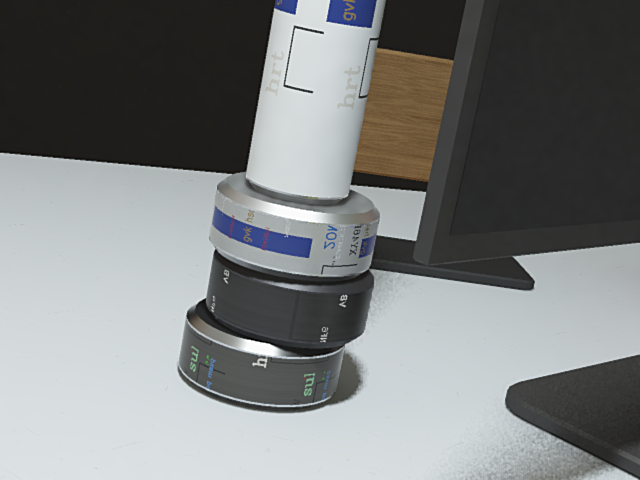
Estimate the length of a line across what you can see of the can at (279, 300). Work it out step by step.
Real size ≈ 8.3 cm
Edge pixels: (207, 291), (367, 313)
Size in the image = √((367 - 207)² + (313 - 291)²) = 162 px
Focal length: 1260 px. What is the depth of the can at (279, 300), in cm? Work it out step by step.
Depth = focal length × real size / size in the image = 1260 × 8.3 / 162 = 64.6 cm
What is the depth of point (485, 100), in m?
0.466
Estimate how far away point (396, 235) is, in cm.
103.1
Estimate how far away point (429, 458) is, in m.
0.612
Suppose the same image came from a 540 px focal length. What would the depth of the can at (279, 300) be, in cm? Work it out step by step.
Depth = focal length × real size / size in the image = 540 × 8.3 / 162 = 27.7 cm
